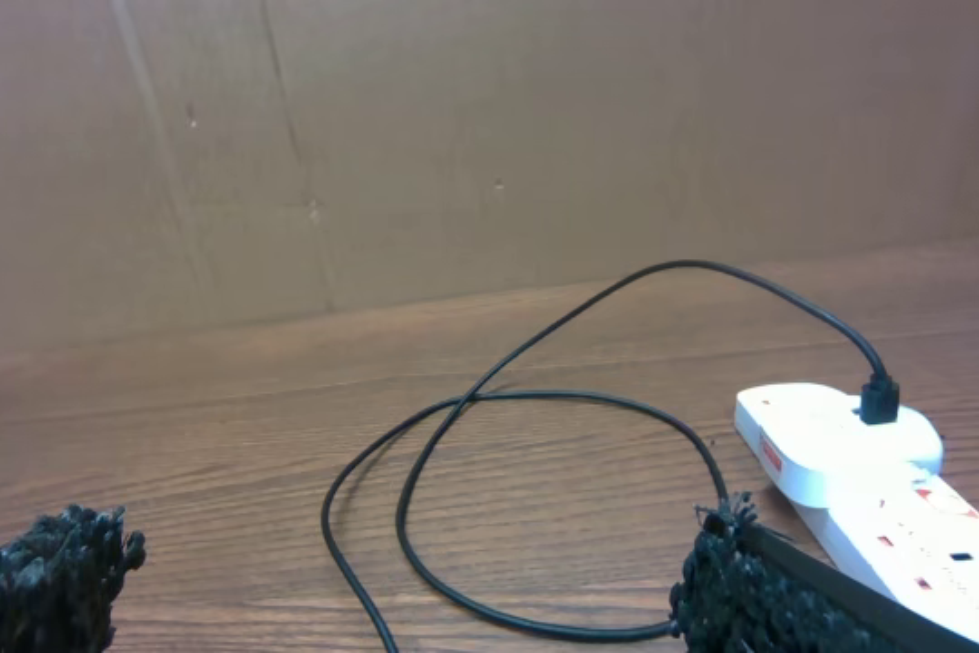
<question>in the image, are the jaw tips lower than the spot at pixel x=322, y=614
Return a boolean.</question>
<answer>False.</answer>
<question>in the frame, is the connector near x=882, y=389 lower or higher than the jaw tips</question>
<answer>Higher.</answer>
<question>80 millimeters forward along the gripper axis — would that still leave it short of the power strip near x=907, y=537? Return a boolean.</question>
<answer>True</answer>
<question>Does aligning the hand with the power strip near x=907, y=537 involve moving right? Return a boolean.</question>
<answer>True</answer>
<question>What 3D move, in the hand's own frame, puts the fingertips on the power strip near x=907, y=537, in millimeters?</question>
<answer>Right by 217 millimeters, then down by 121 millimeters, then forward by 124 millimeters.</answer>
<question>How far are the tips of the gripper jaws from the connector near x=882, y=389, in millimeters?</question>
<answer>276 millimeters.</answer>
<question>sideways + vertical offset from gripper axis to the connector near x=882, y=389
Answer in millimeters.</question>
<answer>Right by 215 millimeters, then down by 67 millimeters.</answer>
